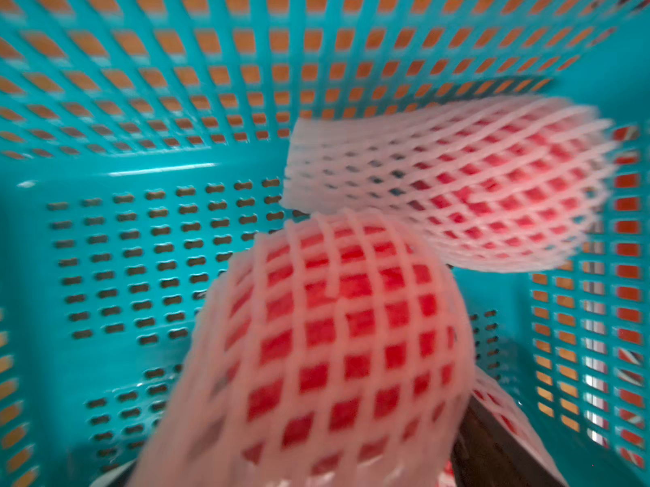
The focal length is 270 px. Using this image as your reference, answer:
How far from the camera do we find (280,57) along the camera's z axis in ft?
0.33

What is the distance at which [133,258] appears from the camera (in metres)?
0.15

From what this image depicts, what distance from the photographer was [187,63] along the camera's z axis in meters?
0.10

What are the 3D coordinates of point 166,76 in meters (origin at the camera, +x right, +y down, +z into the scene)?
(-0.058, -0.057, 0.102)

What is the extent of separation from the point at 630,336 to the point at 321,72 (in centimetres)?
19.5

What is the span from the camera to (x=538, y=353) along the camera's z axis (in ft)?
0.58

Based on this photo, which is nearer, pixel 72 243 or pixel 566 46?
pixel 566 46

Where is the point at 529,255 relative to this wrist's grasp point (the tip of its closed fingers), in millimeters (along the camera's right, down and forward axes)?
(83, -44, 17)

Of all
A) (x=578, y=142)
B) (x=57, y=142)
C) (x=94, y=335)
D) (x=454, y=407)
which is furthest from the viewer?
(x=94, y=335)

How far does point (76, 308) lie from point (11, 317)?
1.02 inches

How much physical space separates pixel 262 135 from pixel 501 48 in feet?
0.37

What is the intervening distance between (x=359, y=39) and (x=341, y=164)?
47 millimetres

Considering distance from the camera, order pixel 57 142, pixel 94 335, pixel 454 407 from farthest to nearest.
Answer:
pixel 94 335 > pixel 57 142 > pixel 454 407

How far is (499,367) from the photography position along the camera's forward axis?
190 millimetres

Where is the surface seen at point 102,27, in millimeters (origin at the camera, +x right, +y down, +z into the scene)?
(-65, -59, 81)

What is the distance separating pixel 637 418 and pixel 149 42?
270mm

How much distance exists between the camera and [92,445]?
15.3cm

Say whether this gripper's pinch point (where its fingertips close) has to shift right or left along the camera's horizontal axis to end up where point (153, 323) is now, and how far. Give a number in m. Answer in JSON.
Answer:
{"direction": "left", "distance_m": 0.097}

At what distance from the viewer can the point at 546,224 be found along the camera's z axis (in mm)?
103

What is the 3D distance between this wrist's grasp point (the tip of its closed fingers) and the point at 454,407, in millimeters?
40

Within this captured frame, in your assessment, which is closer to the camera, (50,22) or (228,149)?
(50,22)

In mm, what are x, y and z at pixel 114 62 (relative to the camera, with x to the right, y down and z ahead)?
(-70, -57, 93)

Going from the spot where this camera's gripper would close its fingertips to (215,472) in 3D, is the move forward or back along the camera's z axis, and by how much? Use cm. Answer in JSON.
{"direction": "back", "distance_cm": 4.0}

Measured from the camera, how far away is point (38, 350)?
0.474 ft

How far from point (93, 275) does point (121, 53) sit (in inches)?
4.17

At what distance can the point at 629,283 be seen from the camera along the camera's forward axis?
0.13 metres
